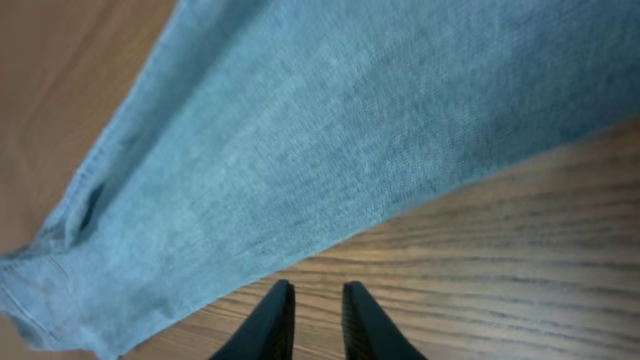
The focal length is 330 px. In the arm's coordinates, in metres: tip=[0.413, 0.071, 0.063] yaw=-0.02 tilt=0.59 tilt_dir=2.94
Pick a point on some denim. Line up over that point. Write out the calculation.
Denim: pixel (349, 130)
Where the gripper would land: (402, 212)
Gap right in the picture: about -0.028 m
Gap up in the picture: about 0.035 m
Picture right, in the arm's axes = (cos(yaw), sin(yaw)) = (cos(-0.02), sin(-0.02)) = (1.000, -0.020)
Picture up, in the arm's axes = (-sin(yaw), cos(yaw)) = (0.020, 1.000)
Move = gap right * picture right + gap up * picture up = -0.028 * (1.000, -0.020) + 0.035 * (0.020, 1.000) = (-0.027, 0.036) m
Target = tip + move = (0.413, 0.071) + (-0.027, 0.036) = (0.386, 0.107) m
Distance to move = sqrt((-0.027)^2 + 0.036^2) = 0.045 m
Lined up before moving (within 0.02 m)? 0.045 >= 0.02, so no
